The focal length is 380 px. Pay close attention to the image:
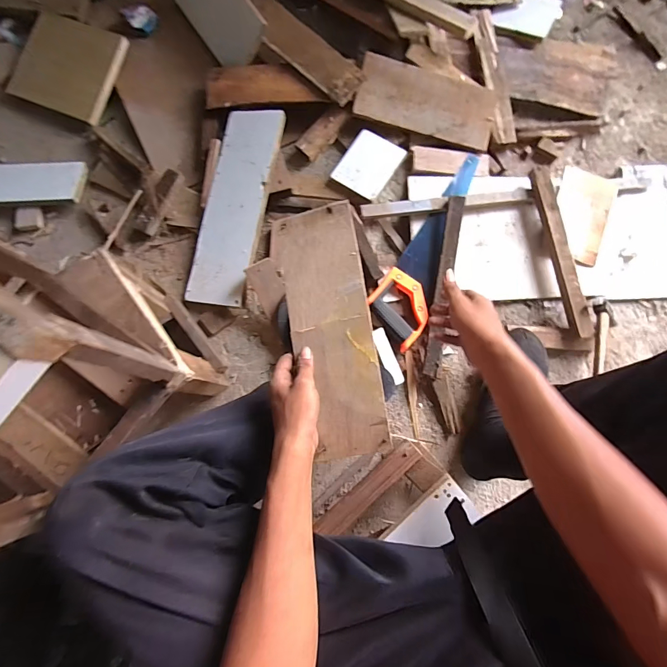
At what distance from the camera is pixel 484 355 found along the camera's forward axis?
0.442 m

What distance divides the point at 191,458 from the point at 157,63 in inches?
34.41

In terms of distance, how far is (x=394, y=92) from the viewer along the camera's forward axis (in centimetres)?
78.4

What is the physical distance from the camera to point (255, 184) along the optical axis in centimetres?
74.8

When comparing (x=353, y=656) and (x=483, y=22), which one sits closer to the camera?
(x=353, y=656)

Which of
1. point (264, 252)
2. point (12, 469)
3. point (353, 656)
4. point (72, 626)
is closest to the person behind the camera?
point (353, 656)

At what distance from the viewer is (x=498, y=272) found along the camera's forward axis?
767 mm

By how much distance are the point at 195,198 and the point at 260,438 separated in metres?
0.557

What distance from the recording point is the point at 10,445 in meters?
0.459

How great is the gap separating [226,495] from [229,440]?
0.062m

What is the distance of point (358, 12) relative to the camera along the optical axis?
845 millimetres

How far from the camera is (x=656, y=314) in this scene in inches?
30.56

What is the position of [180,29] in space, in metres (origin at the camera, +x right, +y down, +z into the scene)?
(-0.356, -0.705, 0.881)

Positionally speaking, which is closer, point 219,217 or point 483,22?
point 219,217

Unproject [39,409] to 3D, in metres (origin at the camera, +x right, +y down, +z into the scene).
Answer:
(-0.363, 0.093, 0.468)

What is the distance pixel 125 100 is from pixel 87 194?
0.224m

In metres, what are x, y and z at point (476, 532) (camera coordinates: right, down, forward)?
(0.151, 0.210, 0.401)

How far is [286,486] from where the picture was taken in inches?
15.45

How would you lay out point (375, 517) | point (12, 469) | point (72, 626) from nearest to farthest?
point (12, 469) → point (72, 626) → point (375, 517)

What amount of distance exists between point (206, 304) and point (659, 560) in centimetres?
69.6

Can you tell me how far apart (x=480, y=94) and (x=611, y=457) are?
2.529 ft

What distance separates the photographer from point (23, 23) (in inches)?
35.11
